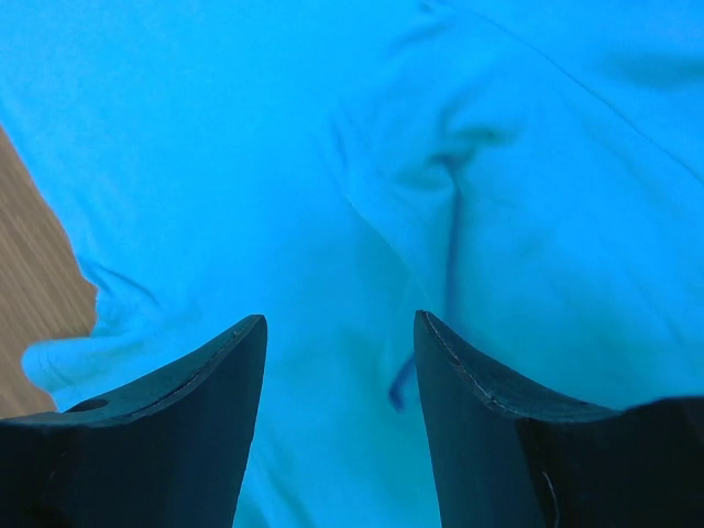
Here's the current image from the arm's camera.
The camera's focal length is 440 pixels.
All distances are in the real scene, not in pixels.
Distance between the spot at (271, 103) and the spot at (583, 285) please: It's about 16.5 centimeters.
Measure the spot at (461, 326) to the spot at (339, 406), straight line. roughly 7.7 centimeters
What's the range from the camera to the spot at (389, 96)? Roughly 19.3 centimeters from the viewpoint.
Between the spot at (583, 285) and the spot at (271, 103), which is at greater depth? the spot at (271, 103)
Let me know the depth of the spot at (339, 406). That's 22.5 centimeters.
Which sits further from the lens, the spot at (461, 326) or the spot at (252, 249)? The spot at (252, 249).
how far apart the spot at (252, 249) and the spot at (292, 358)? ~6.1 centimeters
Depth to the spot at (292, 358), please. I'd say 22.9 centimeters.
